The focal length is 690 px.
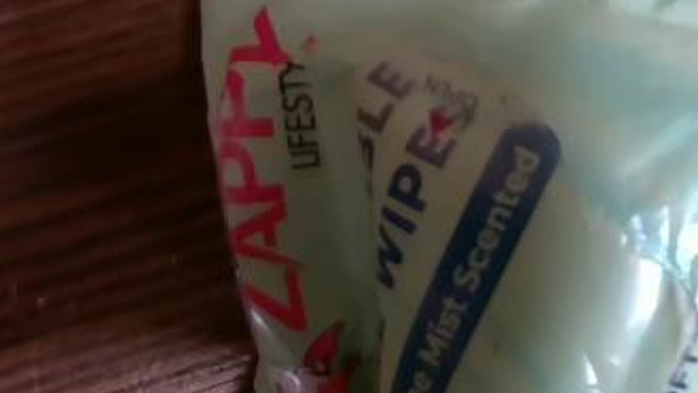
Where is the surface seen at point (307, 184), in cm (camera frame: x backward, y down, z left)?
(-9.2, -0.1, 0.5)

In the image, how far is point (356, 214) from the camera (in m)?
0.090

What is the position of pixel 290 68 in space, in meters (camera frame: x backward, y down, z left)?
(-0.093, -0.017, 0.007)

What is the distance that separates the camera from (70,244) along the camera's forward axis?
10.1 cm

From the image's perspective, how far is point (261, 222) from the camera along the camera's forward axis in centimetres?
9.4

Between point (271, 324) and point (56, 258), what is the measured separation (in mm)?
32

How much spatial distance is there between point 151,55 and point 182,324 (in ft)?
0.129

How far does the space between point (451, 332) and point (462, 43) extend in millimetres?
43

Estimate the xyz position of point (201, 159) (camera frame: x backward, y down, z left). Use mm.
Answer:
(-100, -5, 20)

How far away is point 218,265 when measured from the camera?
105 mm

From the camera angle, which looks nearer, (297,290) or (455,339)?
(455,339)

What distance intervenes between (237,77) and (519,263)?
4.7 centimetres

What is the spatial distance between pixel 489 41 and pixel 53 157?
0.061 m

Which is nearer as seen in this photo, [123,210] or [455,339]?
[455,339]

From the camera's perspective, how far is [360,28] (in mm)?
94

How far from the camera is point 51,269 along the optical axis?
10.1cm

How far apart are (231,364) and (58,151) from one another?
0.040 metres

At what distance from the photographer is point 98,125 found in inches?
3.83

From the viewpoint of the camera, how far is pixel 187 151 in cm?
10.0

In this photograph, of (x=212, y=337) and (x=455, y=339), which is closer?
(x=455, y=339)

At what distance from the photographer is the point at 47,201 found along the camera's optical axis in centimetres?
9.9
